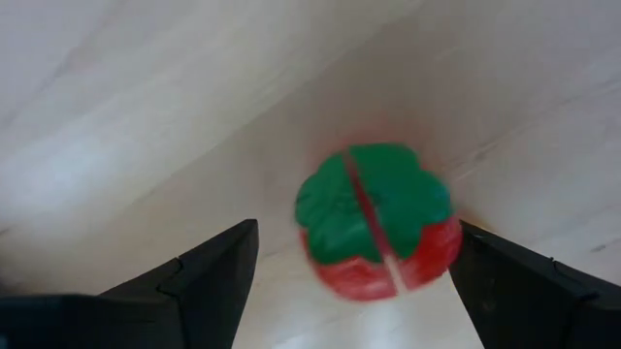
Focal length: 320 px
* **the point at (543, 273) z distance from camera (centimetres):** 6.2
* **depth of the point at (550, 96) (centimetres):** 9.9
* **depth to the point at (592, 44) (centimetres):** 9.1
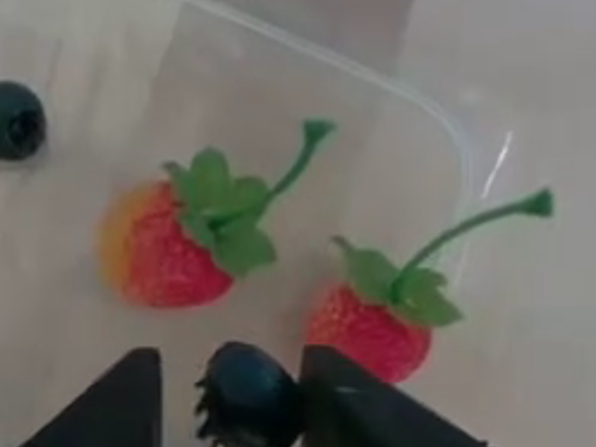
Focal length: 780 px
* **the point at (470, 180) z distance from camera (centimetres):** 19.7
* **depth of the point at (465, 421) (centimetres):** 18.7
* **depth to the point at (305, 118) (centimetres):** 19.0
